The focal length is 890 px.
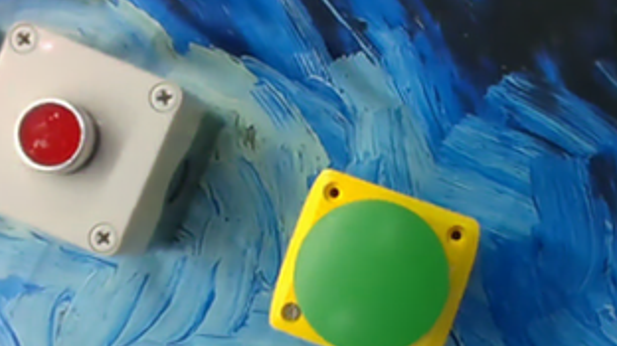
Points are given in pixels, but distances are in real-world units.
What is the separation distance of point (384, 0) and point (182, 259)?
0.158 m

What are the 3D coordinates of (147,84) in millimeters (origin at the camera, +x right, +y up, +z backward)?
(-63, 35, -356)

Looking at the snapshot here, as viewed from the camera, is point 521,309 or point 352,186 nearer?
point 352,186

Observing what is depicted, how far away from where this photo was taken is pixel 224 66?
1.428ft

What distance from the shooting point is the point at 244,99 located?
435mm

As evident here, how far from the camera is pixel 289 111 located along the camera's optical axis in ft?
1.418

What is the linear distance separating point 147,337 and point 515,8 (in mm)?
235

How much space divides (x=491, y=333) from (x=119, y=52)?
223mm

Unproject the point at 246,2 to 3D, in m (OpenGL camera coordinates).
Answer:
(-0.030, 0.081, -0.435)

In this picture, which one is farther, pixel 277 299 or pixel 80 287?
pixel 80 287

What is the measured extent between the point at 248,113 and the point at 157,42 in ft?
0.182

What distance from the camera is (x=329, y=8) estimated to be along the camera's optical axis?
0.434 metres

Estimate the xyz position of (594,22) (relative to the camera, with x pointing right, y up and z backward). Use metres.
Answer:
(0.136, 0.071, -0.421)

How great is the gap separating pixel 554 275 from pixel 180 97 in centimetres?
19.3

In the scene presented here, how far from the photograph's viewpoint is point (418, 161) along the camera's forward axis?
1.390 ft

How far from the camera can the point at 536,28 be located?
16.65 inches

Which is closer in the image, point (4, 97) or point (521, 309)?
point (4, 97)

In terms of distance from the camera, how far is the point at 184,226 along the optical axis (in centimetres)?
43.2

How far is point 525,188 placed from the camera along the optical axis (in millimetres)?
419

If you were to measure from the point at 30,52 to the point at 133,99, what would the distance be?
0.045 m

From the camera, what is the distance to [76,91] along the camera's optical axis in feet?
1.173
